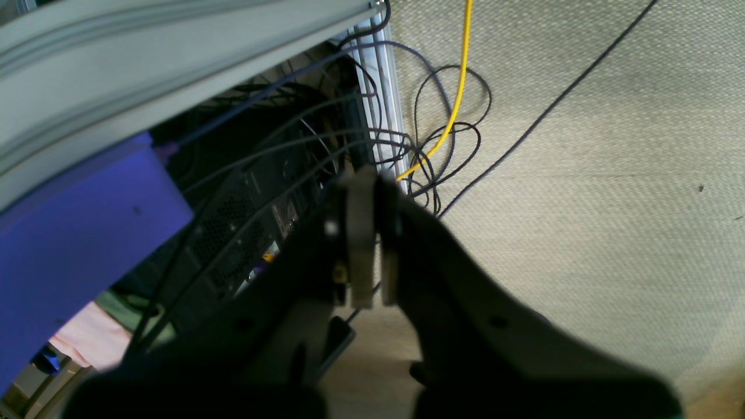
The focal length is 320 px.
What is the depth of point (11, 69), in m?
0.10
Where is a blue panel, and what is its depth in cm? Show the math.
Position in the image: (75, 232)
Opposite edges: (17, 203), (100, 292)
Span in pixels = √((100 − 17)² + (292 − 203)²) = 122 px
Actual span ≈ 3.9 cm
Distance from the camera = focal length × actual span ÷ span in pixels = 320 × 3.9 ÷ 122 = 10.2 cm
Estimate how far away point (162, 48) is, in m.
0.14
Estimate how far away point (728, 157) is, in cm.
47.4
